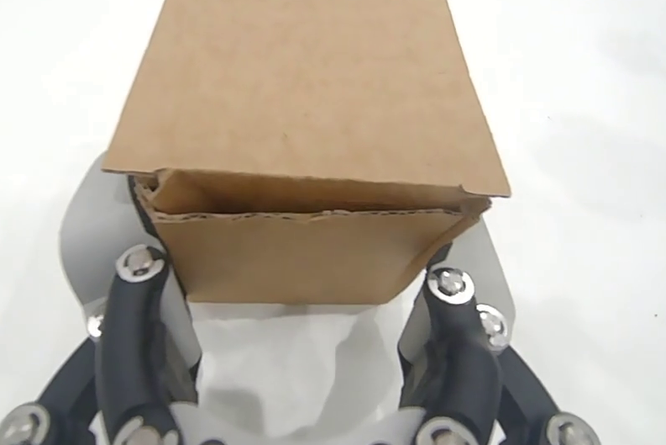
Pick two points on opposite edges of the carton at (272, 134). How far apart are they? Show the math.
Real size ≈ 8.3 cm
Edges: (118, 123), (498, 152)
Size in the image = √((498 - 118)² + (152 - 123)²) = 381 px
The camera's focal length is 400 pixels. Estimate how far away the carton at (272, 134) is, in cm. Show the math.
Distance from the camera = focal length × real size / size in the image = 400 × 8.3 / 381 = 8.7 cm
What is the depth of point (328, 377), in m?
0.140
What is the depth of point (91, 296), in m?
0.084
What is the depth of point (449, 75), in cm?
10.0
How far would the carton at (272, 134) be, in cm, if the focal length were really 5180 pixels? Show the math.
Distance from the camera = focal length × real size / size in the image = 5180 × 8.3 / 381 = 112.8 cm
